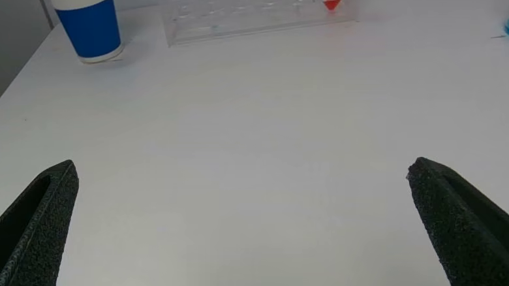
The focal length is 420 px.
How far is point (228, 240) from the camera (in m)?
0.290
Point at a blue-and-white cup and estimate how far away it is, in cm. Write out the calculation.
Location: (84, 3)
Edges: (65, 28), (113, 4)
Size in pixels = sqrt((113 - 65)^2 + (28 - 4)^2) = 54 px
Real size: about 6.6 cm
Depth = focal length * real size / size in pixels = 420 * 6.6 / 54 = 51.3 cm
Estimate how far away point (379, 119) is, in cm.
36.6
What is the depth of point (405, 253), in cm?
26.0
